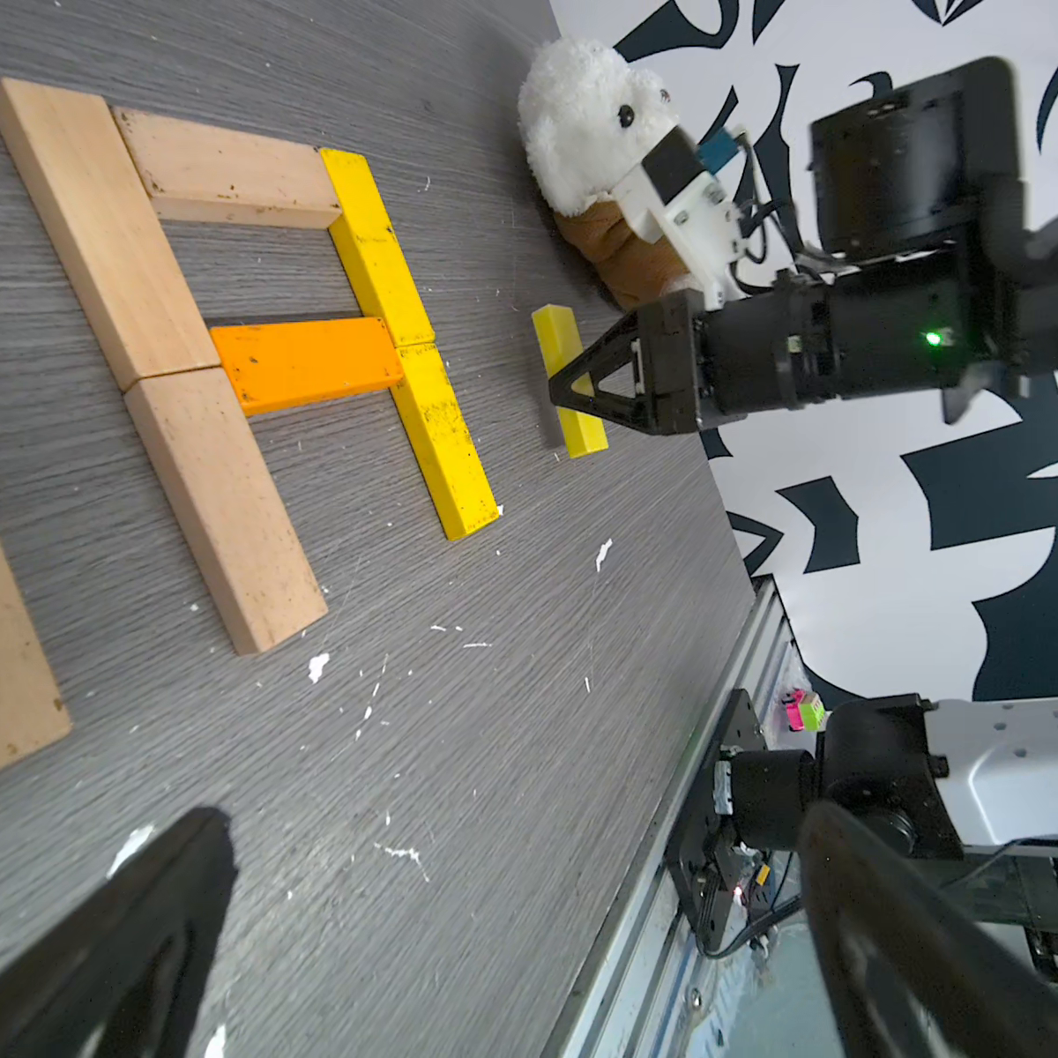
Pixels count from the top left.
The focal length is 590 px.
Does a 0.06 m opening suffice to grasp the orange block located at 317,361 across its width? Answer yes or no.
Yes
distance camera the yellow plank located at 558,332
The yellow plank located at 558,332 appears at a camera distance of 0.391 m.
